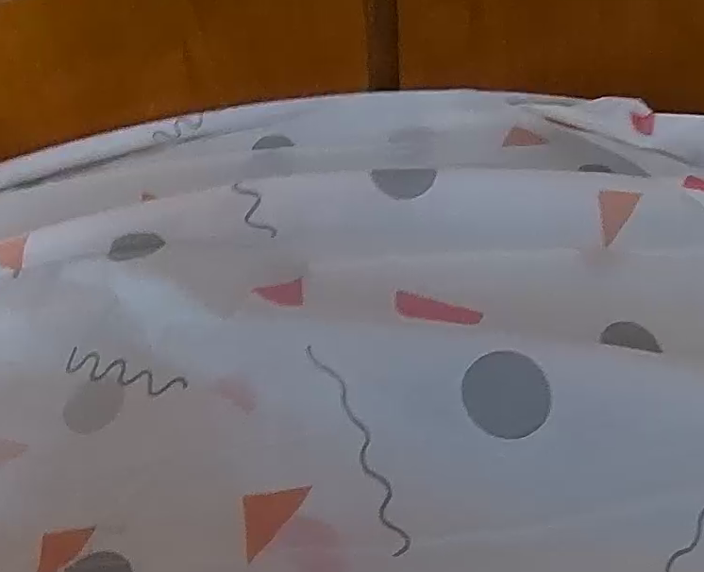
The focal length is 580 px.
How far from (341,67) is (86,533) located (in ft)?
0.988

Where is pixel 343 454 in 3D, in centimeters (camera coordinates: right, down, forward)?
(-0.3, 6.1, 20.6)

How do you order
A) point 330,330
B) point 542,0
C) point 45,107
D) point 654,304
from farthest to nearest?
point 45,107, point 542,0, point 654,304, point 330,330

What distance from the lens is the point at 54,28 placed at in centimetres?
31.7

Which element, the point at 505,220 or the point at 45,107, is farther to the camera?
the point at 45,107

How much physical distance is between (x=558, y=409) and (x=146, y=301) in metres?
0.185

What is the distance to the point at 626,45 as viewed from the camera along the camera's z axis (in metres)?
0.337

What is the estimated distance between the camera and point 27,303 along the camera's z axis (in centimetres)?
27.5

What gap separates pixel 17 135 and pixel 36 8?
0.099 metres

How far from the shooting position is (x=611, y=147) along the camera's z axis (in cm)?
30.5

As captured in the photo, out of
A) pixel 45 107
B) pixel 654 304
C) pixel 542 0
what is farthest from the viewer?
pixel 45 107

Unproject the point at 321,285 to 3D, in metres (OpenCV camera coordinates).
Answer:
(-0.013, 0.000, 0.258)

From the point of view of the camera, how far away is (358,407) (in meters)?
0.212

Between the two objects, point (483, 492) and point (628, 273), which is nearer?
point (483, 492)

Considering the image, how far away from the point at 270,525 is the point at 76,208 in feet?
0.788

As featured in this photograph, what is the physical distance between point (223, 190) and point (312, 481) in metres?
0.146

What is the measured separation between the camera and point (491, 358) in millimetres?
190

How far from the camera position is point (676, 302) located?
0.245 meters

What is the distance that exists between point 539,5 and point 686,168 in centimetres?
13.4

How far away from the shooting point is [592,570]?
16.2 cm

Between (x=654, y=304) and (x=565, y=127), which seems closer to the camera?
(x=654, y=304)

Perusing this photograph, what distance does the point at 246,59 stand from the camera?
350mm

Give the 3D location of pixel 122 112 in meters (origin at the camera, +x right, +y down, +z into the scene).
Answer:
(-0.153, -0.126, 0.365)
